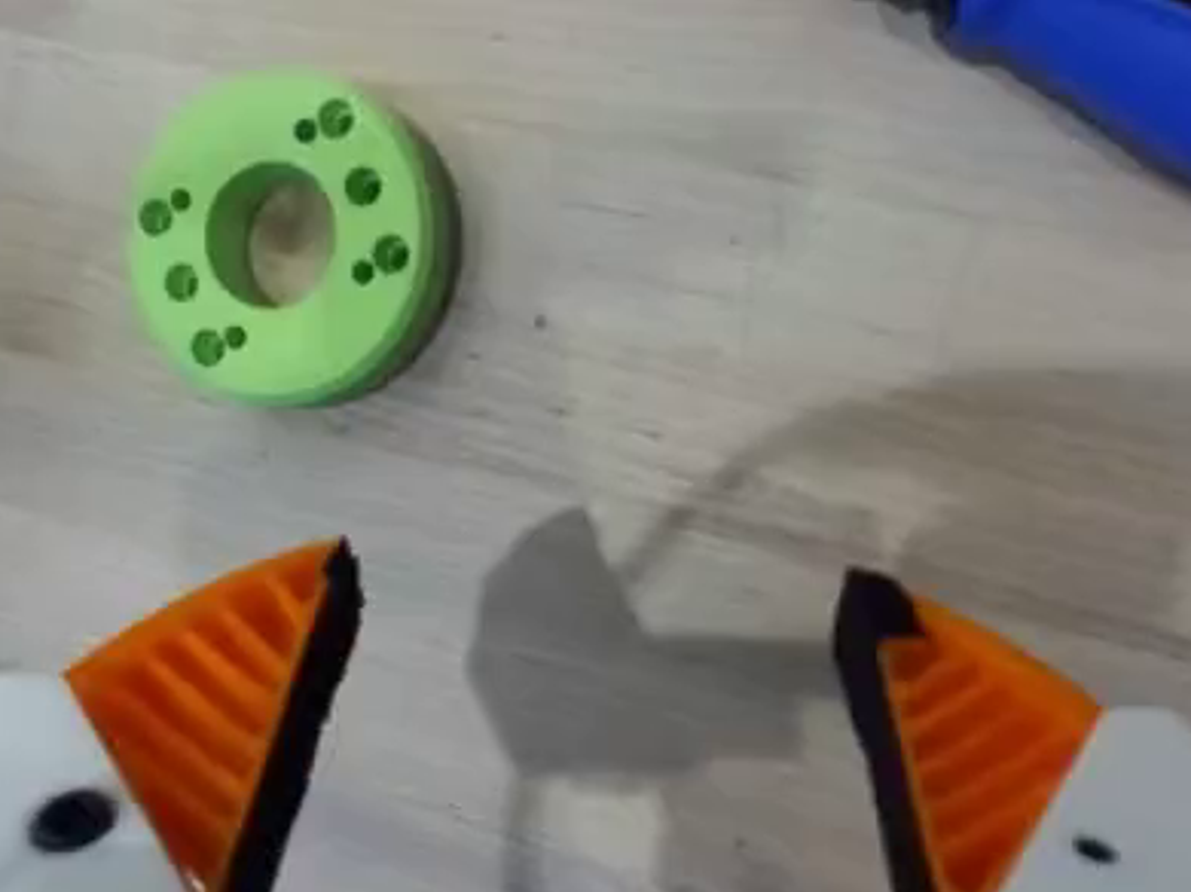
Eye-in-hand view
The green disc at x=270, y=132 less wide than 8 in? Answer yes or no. Yes.
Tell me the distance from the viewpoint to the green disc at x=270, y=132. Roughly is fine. 0.29 m.
